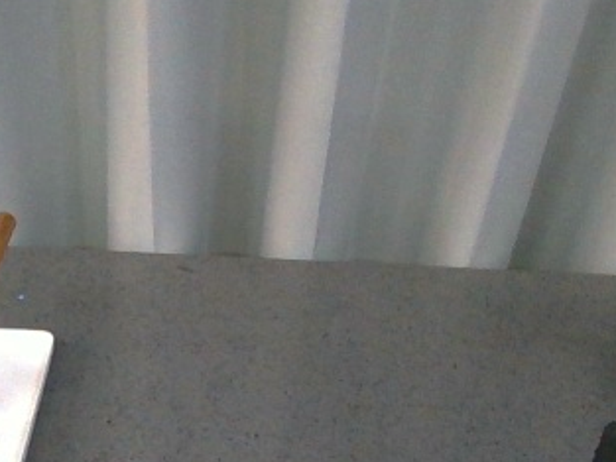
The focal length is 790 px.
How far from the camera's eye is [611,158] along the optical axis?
0.719 metres

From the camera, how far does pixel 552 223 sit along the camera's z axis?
74.9 cm

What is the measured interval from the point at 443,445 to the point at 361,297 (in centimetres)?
18.2

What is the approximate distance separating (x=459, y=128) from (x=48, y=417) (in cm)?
40.9

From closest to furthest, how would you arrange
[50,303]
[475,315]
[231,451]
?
[231,451], [50,303], [475,315]

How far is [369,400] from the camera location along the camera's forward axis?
550mm

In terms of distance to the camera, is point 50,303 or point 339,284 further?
point 339,284

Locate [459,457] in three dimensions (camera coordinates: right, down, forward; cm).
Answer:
(9.6, 14.5, 51.1)

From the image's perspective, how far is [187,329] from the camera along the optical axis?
0.603 m

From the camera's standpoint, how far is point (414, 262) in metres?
0.752

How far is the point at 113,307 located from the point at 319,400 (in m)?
0.188

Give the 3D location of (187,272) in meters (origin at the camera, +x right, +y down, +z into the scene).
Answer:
(-0.106, 0.036, 0.682)

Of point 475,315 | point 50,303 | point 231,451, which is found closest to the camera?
point 231,451

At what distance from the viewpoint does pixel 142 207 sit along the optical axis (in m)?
0.676

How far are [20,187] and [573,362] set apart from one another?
0.472 m

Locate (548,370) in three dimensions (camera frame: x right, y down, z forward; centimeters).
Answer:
(17.7, 10.5, 61.1)

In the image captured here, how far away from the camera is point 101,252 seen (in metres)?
0.694

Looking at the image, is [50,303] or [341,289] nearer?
[50,303]

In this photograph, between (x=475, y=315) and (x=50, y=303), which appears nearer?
(x=50, y=303)

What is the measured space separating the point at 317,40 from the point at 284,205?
0.478 ft

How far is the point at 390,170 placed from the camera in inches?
27.63

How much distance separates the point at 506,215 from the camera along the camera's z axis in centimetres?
71.3

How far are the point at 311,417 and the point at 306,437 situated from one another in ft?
0.069
